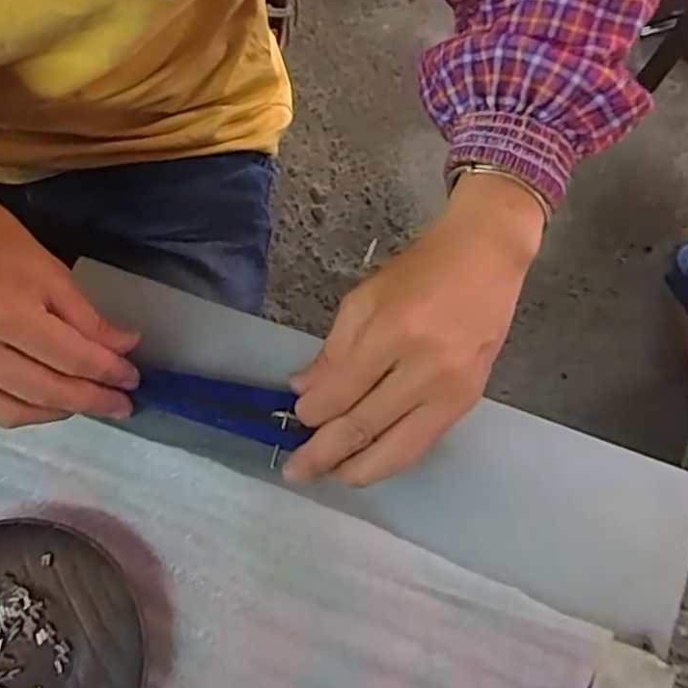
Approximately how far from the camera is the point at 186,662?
0.313 m

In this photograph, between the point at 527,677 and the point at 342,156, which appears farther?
the point at 342,156

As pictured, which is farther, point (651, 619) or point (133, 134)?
point (133, 134)

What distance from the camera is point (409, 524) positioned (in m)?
0.333

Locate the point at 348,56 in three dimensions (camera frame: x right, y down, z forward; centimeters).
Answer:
(0.7, -46.7, 101.7)

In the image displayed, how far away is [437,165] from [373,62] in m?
0.200

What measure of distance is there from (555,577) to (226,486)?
16.6 centimetres

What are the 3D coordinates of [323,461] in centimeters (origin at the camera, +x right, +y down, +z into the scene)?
(-1.0, 5.2, 29.7)

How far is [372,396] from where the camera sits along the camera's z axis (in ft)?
0.927

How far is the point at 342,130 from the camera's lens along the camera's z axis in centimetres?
100.5

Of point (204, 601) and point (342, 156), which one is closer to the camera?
point (204, 601)

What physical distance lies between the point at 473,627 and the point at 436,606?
0.020 m

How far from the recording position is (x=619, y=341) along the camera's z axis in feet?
3.440

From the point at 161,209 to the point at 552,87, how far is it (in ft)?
0.855

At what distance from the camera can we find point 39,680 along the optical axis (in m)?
0.303

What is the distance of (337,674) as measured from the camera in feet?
1.042

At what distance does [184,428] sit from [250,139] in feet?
0.787

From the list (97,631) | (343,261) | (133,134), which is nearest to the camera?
(97,631)

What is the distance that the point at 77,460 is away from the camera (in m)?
0.320

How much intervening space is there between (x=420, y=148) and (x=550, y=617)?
31.89 inches

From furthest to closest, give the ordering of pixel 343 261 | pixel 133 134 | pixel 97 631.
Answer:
pixel 343 261
pixel 133 134
pixel 97 631

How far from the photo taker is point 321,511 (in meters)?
0.320

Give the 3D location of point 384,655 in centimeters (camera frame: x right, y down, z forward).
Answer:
(1.8, 14.5, 32.5)
